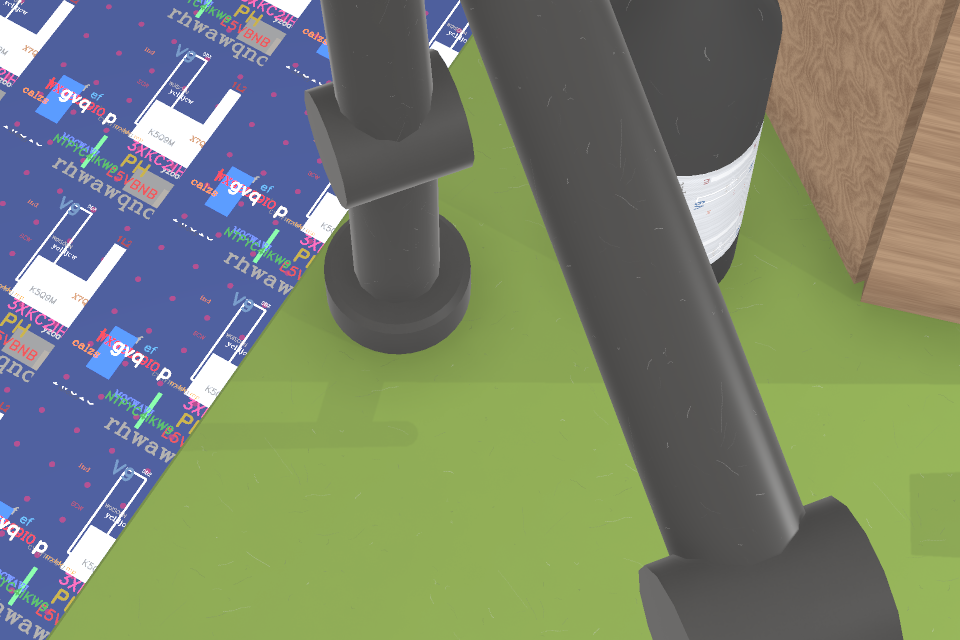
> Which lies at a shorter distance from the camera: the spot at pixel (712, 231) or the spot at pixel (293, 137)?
That would be the spot at pixel (712, 231).
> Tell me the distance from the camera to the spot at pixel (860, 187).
Depth: 4.4 feet.
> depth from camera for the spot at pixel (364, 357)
The depth is 4.5 feet.
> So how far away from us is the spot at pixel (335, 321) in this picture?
The spot at pixel (335, 321) sits about 4.5 feet away.
